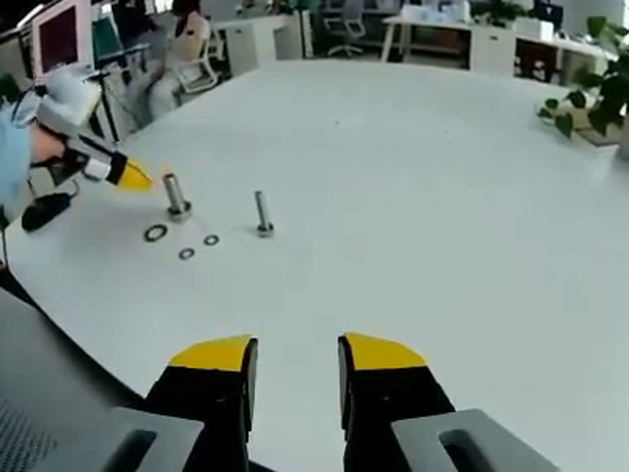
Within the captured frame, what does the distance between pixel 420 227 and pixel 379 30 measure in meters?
5.612

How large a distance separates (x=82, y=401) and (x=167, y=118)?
2.455 ft

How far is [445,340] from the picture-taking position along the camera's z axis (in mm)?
278

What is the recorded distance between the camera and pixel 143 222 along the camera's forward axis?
0.439m

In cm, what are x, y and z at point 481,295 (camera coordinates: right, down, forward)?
(17.3, 6.6, 31.0)

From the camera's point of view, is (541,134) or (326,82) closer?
(541,134)

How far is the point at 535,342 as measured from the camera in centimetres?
25.7

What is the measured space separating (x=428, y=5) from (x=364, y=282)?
5.915 meters

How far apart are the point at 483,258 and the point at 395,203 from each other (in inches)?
5.63

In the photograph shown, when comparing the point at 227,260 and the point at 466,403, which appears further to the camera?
the point at 227,260

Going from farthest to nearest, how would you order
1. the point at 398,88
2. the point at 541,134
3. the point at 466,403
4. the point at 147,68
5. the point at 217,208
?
the point at 147,68 → the point at 398,88 → the point at 541,134 → the point at 217,208 → the point at 466,403

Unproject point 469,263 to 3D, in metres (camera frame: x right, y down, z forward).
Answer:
(0.174, 0.035, 0.343)

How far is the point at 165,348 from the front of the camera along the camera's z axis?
0.284m

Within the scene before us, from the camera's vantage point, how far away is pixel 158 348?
284mm

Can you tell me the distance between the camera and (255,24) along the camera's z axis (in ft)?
11.356

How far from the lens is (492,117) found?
643 millimetres

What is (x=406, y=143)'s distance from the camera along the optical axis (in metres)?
0.565
